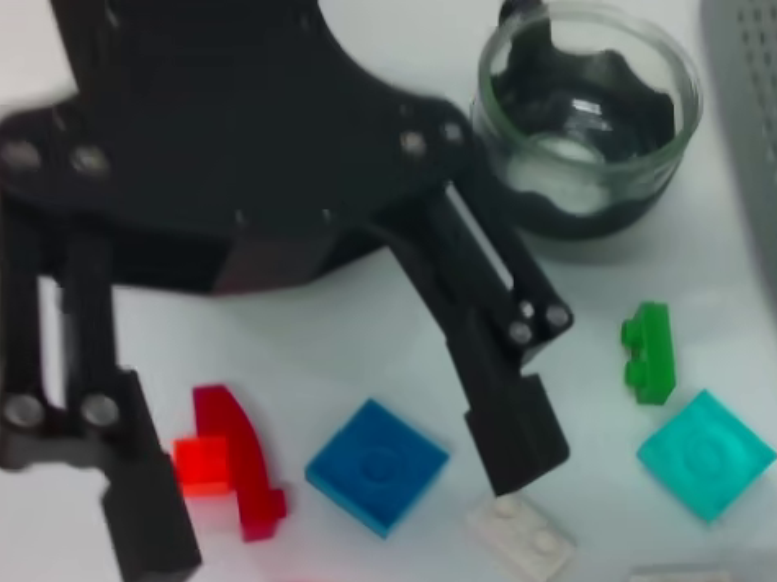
(1) The blue block at pixel (377, 465) is the target. Which way does the white block at pixel (519, 540) have to move in the image to reach it, right or left?
Solution: Left.
(2) Does the blue block at pixel (377, 465) measure under 2.4 inches across? Answer yes or no.
Solution: Yes.
(3) So the gripper opens to 0.36 inches. Is the white block at pixel (519, 540) too wide for it? Answer yes or no.
Solution: Yes.
